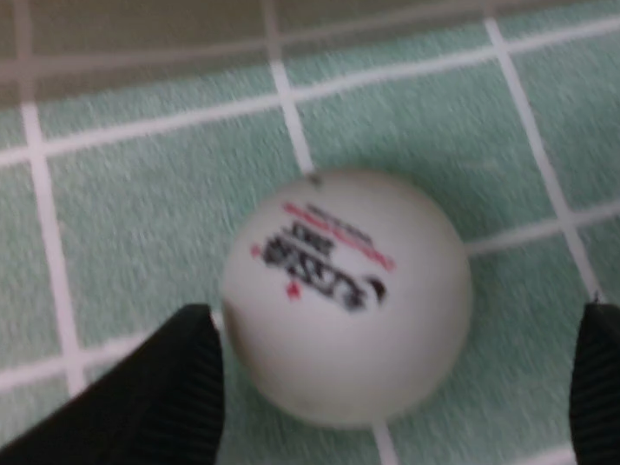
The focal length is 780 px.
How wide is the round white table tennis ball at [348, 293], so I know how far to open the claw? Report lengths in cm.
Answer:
3.8 centimeters
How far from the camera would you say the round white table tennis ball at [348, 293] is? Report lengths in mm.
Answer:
108 millimeters
